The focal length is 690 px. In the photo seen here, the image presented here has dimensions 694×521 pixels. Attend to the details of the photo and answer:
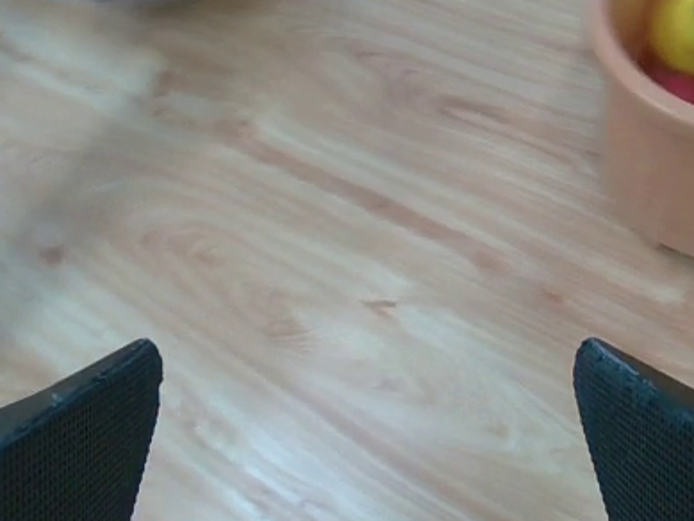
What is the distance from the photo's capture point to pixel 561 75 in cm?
49.1

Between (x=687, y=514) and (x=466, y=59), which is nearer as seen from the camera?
(x=687, y=514)

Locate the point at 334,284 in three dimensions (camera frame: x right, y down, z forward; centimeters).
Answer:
(-0.8, 1.6, 46.7)

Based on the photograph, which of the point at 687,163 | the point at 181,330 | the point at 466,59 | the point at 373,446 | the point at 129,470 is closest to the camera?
the point at 129,470

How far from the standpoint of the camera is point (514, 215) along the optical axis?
45.6 cm

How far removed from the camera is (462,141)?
19.23 inches

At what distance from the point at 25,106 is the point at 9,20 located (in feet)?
0.375

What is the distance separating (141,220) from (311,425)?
0.211 meters

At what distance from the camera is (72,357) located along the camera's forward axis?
493 millimetres

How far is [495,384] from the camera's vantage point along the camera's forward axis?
0.414m

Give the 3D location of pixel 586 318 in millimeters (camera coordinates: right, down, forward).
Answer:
(146, 35, 417)

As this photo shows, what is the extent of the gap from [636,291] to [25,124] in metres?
0.506

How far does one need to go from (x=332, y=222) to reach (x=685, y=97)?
0.236m

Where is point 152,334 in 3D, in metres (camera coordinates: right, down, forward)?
(-0.135, 0.051, 0.485)

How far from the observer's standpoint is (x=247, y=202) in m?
0.511

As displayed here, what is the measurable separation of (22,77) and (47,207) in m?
0.149

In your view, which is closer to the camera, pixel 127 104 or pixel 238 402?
pixel 238 402

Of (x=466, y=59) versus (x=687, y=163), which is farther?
(x=466, y=59)

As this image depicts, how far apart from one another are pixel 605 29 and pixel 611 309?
0.598 feet

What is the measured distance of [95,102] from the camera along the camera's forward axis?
0.589m

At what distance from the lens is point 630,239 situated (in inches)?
16.93

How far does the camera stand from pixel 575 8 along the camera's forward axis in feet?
1.681

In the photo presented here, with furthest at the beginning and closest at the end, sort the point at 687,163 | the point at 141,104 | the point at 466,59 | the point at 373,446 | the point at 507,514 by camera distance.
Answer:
the point at 141,104, the point at 466,59, the point at 373,446, the point at 507,514, the point at 687,163
